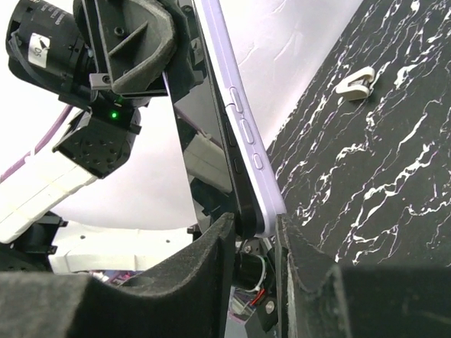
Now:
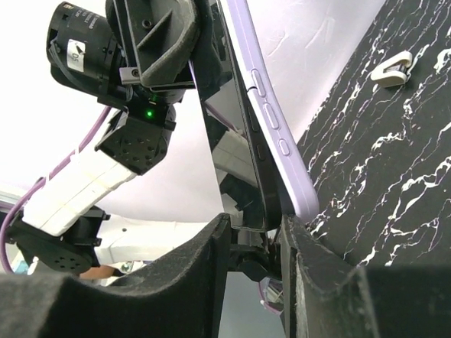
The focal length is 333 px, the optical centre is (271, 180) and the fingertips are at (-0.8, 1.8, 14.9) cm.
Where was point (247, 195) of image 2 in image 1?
[213, 200]
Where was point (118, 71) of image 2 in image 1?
[86, 74]
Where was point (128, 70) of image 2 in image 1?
[98, 76]
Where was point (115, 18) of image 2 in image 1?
[83, 20]
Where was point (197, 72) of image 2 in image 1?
[170, 81]
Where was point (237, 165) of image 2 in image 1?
[205, 169]
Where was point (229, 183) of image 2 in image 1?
[196, 187]
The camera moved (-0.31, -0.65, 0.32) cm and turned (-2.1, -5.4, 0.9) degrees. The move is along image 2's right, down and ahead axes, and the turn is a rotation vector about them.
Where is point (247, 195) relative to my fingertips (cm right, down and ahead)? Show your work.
Same point in image 1: (213, 200)
Lens distortion: small
Without the rotation = (213, 200) rotated by (2.1, 5.4, -0.9) degrees = (245, 188)
Disparity in y = 188 - 195 = -7 px, too small to triangulate
Depth by eye ≈ 15.7 cm
Right of the camera = (x - centre x) · depth / focal length = (247 - 271) · 15.7 / 333 = -1.1 cm
Down from the camera = (y - centre y) · depth / focal length = (195 - 180) · 15.7 / 333 = 0.7 cm
Offset = (right, down, depth) - fingertips = (-1.1, 0.7, 15.7) - (-0.8, 1.8, 14.9) = (-0.3, -1.1, 0.8) cm
Is that point where the fingertips would close? maybe
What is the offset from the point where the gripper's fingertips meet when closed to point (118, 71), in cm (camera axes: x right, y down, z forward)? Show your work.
Same point in image 1: (86, 74)
Lens distortion: small
Without the rotation = (86, 74) rotated by (2.1, 5.4, -0.9) degrees = (122, 68)
Disparity in x = 122 - 118 = 4 px, too small to triangulate
Depth by eye ≈ 30.0 cm
Right of the camera ≈ -14.0 cm
Down from the camera ≈ -10.0 cm
Offset = (right, down, depth) - fingertips = (-14.0, -10.0, 30.0) - (-0.8, 1.8, 14.9) = (-13.2, -11.8, 15.1) cm
Is that point where the fingertips would close? no
